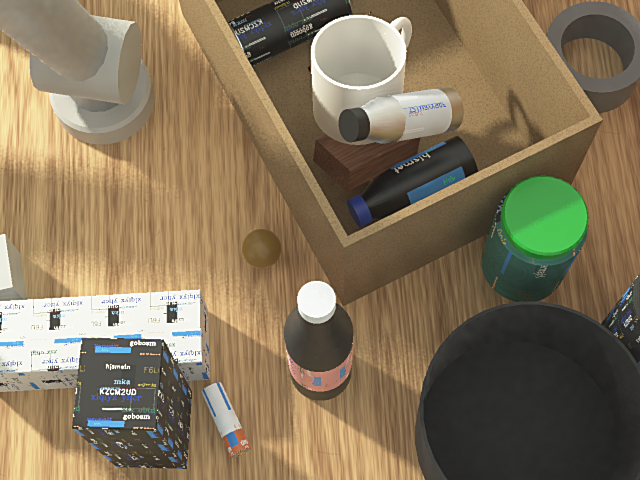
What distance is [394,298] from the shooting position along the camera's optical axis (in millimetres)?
1121

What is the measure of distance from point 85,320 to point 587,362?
474 mm

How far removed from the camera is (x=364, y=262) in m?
1.025

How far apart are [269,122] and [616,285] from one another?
387 mm

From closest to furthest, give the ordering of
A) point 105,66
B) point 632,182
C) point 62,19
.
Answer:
point 62,19 < point 105,66 < point 632,182

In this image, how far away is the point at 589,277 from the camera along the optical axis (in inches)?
44.32

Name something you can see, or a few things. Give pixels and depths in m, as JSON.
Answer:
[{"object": "jar", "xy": [534, 238], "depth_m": 0.995}, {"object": "bottle", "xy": [403, 116], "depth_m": 1.019}]

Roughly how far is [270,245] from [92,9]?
14.12 inches

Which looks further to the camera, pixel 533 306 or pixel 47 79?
pixel 47 79

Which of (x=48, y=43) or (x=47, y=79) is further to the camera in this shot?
(x=47, y=79)

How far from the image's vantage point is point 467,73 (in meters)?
1.205

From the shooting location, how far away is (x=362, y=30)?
42.58 inches

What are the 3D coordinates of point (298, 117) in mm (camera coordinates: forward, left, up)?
(1190, 23, 130)

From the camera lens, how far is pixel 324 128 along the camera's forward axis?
1.100 m

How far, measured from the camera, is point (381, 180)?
1.111 metres

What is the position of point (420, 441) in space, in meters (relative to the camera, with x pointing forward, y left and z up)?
(0.997, -0.089, -0.179)

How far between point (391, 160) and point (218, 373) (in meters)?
0.270

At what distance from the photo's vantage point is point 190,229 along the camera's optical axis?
1.150 m
